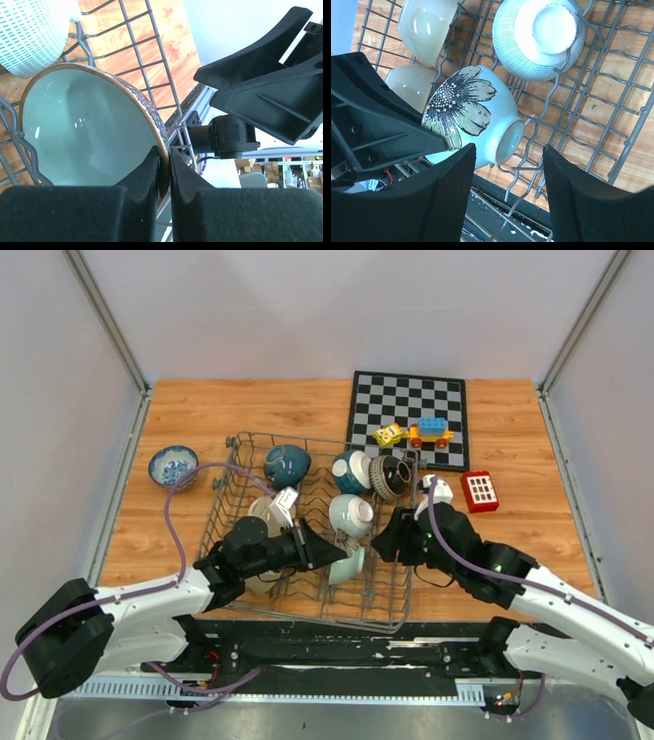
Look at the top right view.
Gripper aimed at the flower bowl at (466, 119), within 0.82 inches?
no

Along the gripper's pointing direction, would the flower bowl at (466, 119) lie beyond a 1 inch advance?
yes

